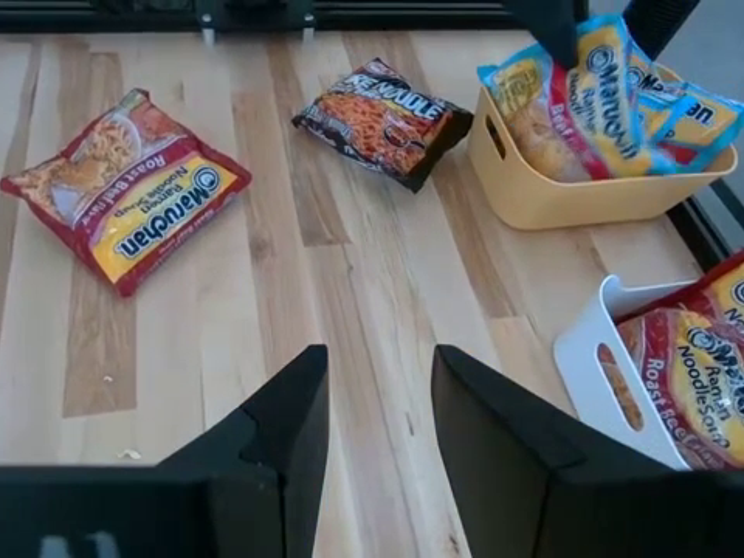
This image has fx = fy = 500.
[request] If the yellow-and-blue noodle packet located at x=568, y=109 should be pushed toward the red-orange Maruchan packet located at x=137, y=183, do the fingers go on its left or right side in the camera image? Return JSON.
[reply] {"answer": "right"}
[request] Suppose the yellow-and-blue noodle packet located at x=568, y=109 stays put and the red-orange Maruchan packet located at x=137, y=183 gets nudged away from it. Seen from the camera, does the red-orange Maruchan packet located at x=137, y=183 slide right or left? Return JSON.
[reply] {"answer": "left"}
